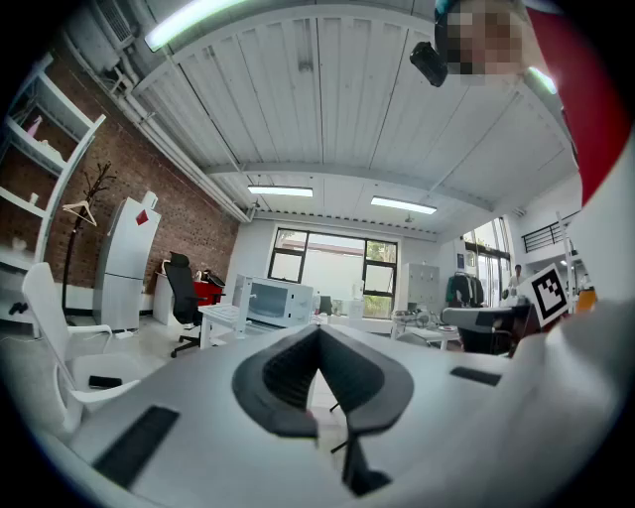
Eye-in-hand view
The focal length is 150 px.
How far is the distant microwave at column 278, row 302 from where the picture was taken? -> 77.0 centimetres.
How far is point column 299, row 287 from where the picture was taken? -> 76.3 centimetres.
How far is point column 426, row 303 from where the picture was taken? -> 289.6 centimetres.
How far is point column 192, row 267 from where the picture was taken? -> 249.6 centimetres.
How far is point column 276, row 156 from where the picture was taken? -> 201.8 centimetres.
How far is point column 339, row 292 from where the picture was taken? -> 375.7 centimetres.
